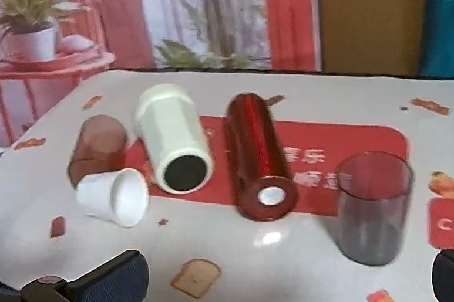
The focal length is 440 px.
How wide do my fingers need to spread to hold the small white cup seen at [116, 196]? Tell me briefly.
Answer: Just about 0.057 metres.
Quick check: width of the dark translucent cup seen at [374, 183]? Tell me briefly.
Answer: Close to 0.061 metres.
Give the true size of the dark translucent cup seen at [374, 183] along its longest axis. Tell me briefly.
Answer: Approximately 0.108 metres.
